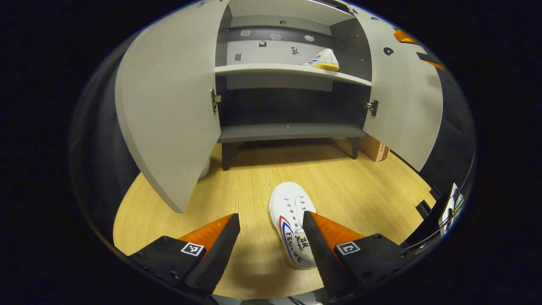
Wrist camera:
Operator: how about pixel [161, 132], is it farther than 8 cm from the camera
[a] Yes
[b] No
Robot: a
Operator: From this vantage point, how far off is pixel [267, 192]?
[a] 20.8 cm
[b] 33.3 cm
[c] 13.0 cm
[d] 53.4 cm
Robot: b
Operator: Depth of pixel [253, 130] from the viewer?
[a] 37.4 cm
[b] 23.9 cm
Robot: a
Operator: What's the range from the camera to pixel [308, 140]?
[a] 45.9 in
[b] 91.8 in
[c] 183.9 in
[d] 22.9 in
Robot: d
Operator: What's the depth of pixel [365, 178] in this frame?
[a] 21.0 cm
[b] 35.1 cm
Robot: b
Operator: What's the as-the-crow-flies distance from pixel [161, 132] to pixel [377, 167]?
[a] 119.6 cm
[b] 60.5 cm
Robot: b
